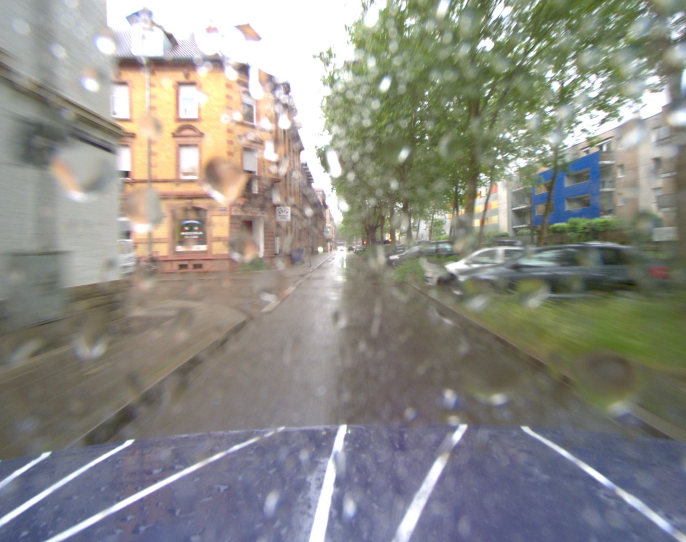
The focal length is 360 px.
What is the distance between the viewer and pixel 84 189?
6.14 metres

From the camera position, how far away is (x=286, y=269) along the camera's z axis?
911 inches

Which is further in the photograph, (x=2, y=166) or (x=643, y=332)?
(x=643, y=332)

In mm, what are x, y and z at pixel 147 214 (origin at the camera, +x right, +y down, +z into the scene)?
(-10462, -3027, 18812)

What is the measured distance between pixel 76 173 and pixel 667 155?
9112 millimetres

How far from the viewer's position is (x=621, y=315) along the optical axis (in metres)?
6.98

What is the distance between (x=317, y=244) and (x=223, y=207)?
36380 mm

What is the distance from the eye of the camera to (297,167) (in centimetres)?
3301

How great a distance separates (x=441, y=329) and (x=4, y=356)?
772 cm

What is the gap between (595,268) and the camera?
24.0 feet

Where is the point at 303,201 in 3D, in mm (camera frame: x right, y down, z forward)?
(-4196, -7250, 36479)

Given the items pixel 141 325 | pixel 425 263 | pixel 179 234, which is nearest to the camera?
pixel 141 325

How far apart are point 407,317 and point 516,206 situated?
51933 millimetres

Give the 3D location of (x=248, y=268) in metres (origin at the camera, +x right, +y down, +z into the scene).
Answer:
(-5.33, -0.18, 19.88)

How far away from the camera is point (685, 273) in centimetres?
488

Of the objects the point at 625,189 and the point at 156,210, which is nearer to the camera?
the point at 156,210

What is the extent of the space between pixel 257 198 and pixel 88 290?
44.9 feet

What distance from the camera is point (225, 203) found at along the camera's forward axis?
751 inches

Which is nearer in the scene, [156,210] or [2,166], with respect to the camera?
[2,166]

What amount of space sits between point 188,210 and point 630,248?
32.4 metres

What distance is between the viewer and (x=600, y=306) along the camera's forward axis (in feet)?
23.2

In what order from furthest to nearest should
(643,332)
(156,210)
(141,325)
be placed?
(156,210), (141,325), (643,332)

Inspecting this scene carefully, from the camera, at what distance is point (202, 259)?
19.1 meters
